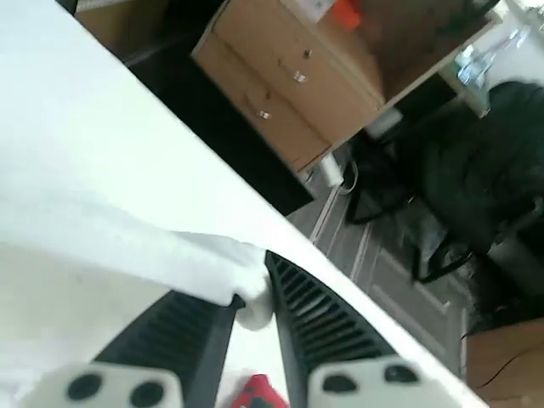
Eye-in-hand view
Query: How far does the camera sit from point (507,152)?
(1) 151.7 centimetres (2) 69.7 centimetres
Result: (1)
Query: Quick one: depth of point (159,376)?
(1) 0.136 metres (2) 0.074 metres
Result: (2)
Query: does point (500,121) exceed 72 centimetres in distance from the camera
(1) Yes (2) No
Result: (1)
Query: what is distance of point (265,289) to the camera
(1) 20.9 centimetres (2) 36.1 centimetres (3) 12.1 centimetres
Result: (3)
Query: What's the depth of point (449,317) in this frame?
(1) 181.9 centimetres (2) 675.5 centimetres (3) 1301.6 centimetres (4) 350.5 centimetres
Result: (1)
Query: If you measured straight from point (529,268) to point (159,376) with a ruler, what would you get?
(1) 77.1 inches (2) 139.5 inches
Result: (1)
